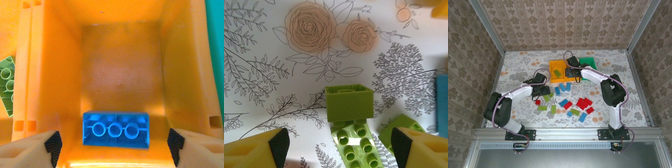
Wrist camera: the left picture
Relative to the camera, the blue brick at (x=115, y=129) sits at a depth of 125 millimeters.
